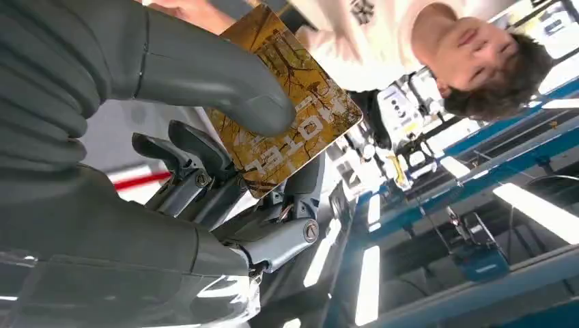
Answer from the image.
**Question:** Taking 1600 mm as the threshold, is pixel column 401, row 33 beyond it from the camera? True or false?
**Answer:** false

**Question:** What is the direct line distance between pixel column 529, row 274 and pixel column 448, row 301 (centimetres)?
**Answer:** 51.0 cm

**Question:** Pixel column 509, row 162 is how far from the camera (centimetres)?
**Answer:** 349.2 cm

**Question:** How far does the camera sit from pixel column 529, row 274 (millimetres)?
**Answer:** 1812 mm

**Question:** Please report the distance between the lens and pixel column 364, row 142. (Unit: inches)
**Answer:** 75.7 in

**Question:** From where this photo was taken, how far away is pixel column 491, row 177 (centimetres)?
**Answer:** 355.7 cm

